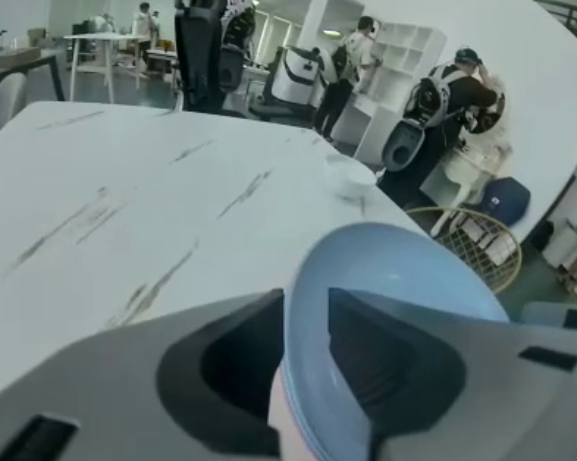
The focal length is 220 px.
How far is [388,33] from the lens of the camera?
6.767 ft

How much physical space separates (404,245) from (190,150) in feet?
1.064

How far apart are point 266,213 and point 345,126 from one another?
9.684 ft

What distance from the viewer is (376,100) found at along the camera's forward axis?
2503 mm

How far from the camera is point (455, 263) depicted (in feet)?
0.584

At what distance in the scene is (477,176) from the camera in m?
1.432

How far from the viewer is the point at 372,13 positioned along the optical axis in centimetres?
235.1

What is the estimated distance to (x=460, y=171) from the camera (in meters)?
1.548

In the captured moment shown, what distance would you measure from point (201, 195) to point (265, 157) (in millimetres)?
161

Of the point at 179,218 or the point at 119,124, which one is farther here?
the point at 119,124

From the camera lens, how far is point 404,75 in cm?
204.9

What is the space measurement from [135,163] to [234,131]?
0.221 m

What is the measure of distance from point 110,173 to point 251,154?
22.2 cm

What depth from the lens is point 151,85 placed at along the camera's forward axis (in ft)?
8.515

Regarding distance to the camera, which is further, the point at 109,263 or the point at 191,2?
the point at 191,2

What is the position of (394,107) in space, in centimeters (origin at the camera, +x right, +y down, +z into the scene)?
(131.7, -147.4, 227.3)

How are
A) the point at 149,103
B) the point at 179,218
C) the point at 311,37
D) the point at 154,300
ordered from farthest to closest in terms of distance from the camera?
the point at 311,37
the point at 149,103
the point at 179,218
the point at 154,300

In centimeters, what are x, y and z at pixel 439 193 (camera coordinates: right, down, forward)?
(162.1, -34.3, 206.1)

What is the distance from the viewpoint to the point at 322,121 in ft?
8.765

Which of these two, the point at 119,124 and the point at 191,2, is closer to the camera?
the point at 119,124

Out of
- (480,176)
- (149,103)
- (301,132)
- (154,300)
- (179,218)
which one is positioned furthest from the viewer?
(149,103)

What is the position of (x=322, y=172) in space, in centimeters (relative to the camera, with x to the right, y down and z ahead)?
(6.5, -11.0, 40.9)

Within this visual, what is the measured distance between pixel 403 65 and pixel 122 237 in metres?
3.123
